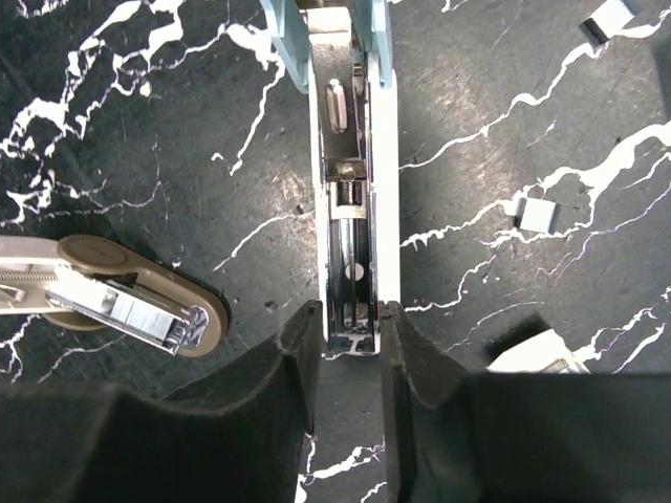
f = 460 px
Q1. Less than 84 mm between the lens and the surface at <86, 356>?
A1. Nope

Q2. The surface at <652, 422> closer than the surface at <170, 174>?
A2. Yep

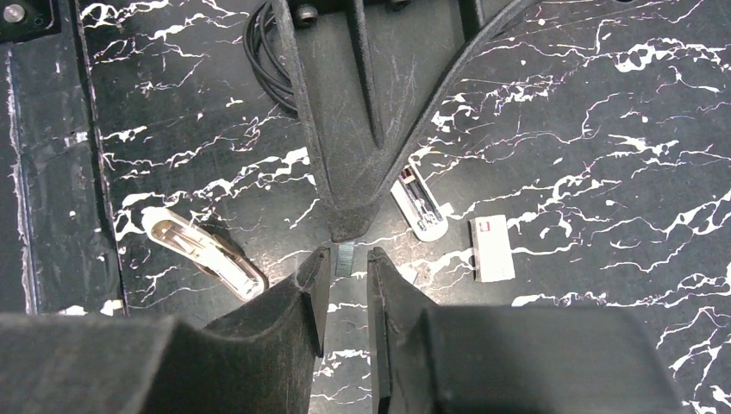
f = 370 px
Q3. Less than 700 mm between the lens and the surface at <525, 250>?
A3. Yep

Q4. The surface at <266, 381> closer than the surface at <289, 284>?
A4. Yep

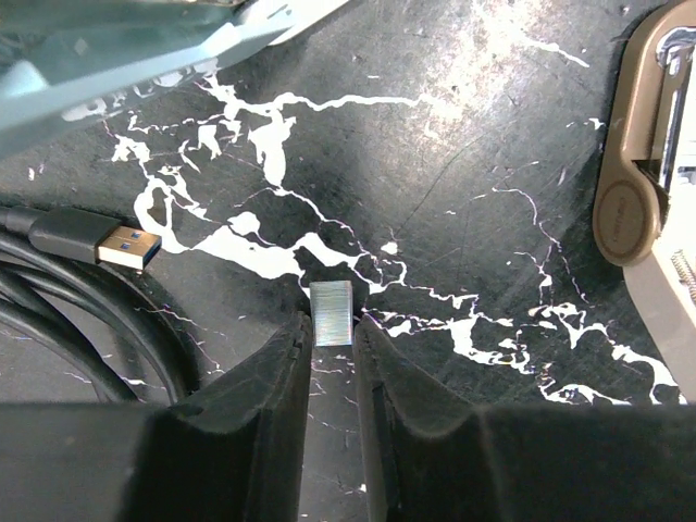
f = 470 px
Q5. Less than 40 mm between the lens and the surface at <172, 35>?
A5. Nope

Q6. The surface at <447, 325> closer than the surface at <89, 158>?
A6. Nope

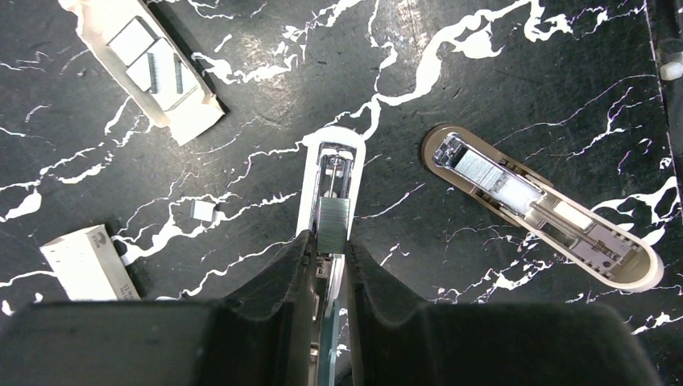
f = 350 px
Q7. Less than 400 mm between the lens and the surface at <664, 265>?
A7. Yep

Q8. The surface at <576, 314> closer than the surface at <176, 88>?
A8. Yep

